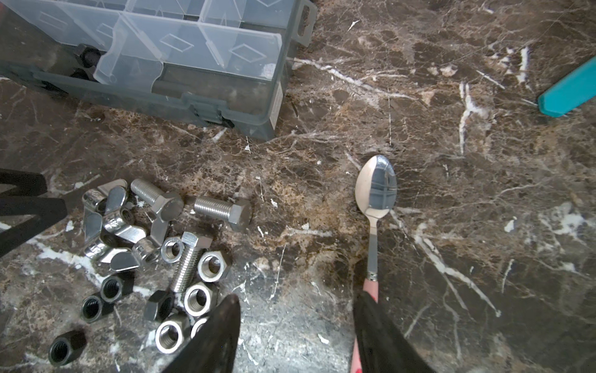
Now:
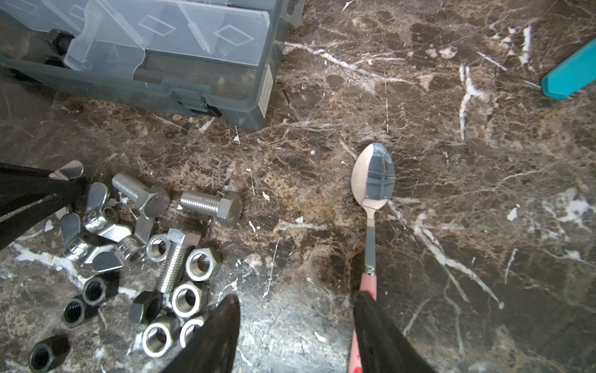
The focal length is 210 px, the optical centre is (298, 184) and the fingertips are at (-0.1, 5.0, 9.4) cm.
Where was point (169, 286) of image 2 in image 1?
[181, 286]
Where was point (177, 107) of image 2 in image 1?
[193, 118]
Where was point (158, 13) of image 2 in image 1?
[176, 31]
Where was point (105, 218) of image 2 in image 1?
[122, 219]
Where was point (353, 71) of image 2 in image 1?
[358, 87]
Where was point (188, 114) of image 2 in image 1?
[203, 124]
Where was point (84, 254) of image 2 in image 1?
[101, 253]
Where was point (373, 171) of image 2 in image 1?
[376, 182]
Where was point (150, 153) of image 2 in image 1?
[166, 160]
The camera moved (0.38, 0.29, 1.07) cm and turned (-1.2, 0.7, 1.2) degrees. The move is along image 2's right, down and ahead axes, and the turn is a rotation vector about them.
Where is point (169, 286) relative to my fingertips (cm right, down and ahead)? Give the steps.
Same point in image 1: (181, 286)
Lens distortion: small
Without the rotation = (181, 286) rotated by (1.2, -0.7, -1.2) degrees = (181, 284)
Shift in x = 181 - 169 = 12 px
Pixels from centre = 181 - 298 = -117 px
Depth = (focal length × move right - pixels from centre × move ahead) / shift = (210 × 0.38 - (-117) × 1.07) / 12 = (79.8 - (-125.19)) / 12 = 204.99 / 12 = 17.1 cm
Right of the camera ≈ -10.5 cm
Down from the camera ≈ 7.8 cm
From the fingertips = (right, down, depth) - fingertips = (-10.5, 7.8, 17.1) - (-0.1, 5.0, 9.4) = (-10.4, 2.8, 7.7) cm
Between the fingers? no
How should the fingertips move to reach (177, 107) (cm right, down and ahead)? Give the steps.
Same point in image 1: (193, 118)
Lens distortion: small
Without the rotation = (193, 118) rotated by (1.2, -0.7, -1.2) degrees = (188, 115)
Shift in x = 188 - 177 = 11 px
Pixels from centre = 188 - 298 = -110 px
Depth = (focal length × move right - pixels from centre × move ahead) / shift = (210 × 0.38 - (-110) × 1.07) / 11 = (79.8 - (-117.7)) / 11 = 197.5 / 11 = 18.0 cm
Right of the camera ≈ -10.4 cm
Down from the camera ≈ -6.2 cm
From the fingertips = (right, down, depth) - fingertips = (-10.4, -6.2, 18.0) - (-0.1, 5.0, 9.4) = (-10.3, -11.2, 8.6) cm
Between the fingers? no
